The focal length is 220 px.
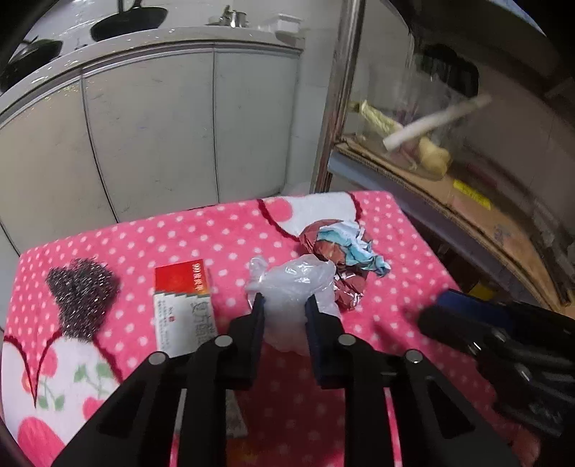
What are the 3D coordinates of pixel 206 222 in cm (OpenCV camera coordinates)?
(-7.6, -2.1, 20.2)

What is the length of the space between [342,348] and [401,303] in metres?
0.129

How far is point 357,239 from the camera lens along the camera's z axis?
0.161 metres

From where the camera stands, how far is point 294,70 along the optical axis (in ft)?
2.219

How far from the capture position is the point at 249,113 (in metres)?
0.692

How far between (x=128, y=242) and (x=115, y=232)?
0.078 feet

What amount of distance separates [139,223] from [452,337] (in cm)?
26.3

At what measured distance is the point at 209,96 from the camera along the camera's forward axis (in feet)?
1.798

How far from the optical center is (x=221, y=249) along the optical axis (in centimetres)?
19.0

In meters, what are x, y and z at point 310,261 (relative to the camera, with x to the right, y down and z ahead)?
(0.015, 0.011, 0.133)

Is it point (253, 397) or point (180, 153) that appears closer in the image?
point (253, 397)

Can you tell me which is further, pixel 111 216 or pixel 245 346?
pixel 111 216

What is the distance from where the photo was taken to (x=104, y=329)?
11.9 cm

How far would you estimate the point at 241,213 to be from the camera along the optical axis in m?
0.213

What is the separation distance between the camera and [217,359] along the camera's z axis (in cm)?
6.7

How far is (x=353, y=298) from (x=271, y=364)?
0.073 meters

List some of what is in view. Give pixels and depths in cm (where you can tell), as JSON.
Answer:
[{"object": "pink polka-dot cloth", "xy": [223, 237], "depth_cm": 19.7}, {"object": "crumpled clear plastic bag", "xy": [293, 287]}]

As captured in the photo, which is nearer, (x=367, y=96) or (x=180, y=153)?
(x=367, y=96)
